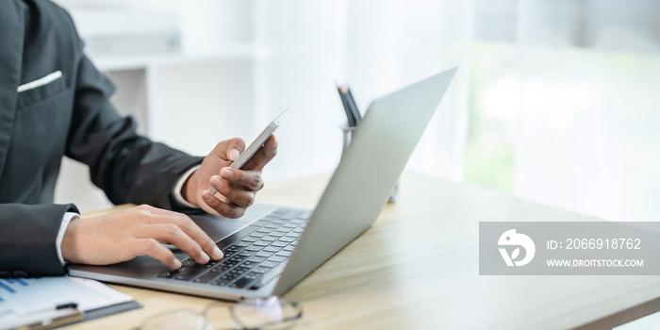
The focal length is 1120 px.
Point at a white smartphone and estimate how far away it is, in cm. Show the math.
Location: (258, 141)
Edge pixels: (210, 191), (292, 107)
Apparent size = √((292 − 210)² + (191 − 107)²) = 117 px
Actual size ≈ 13.1 cm
Distance from the camera = focal length × actual size / apparent size = 1120 × 13.1 / 117 = 125.4 cm
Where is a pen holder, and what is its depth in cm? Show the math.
Location: (346, 143)
Edge pixels: (341, 126), (395, 201)
Apparent size = √((395 − 341)² + (201 − 126)²) = 92 px
Actual size ≈ 11.8 cm
Distance from the camera = focal length × actual size / apparent size = 1120 × 11.8 / 92 = 143.7 cm
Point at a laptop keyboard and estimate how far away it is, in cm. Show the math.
Location: (248, 254)
Edge pixels: (159, 276), (310, 214)
Apparent size = √((310 − 159)² + (276 − 214)²) = 163 px
Actual size ≈ 17.8 cm
Distance from the camera = focal length × actual size / apparent size = 1120 × 17.8 / 163 = 122.3 cm
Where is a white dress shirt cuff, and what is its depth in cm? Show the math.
Location: (61, 233)
Edge pixels: (59, 262), (70, 212)
Apparent size = √((70 − 59)² + (262 − 212)²) = 51 px
Actual size ≈ 5.6 cm
Distance from the camera = focal length × actual size / apparent size = 1120 × 5.6 / 51 = 123.0 cm
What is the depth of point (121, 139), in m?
1.636
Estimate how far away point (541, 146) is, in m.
1.939
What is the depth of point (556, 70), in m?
1.884
